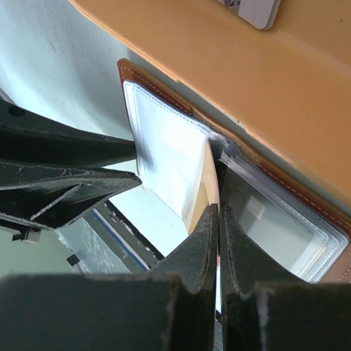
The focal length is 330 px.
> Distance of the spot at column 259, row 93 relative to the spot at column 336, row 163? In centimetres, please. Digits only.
2.7
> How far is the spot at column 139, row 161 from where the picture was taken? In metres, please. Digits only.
0.230
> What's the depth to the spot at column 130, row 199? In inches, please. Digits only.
12.6
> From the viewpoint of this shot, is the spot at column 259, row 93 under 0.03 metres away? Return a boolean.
False
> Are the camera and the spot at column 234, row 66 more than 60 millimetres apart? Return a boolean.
True
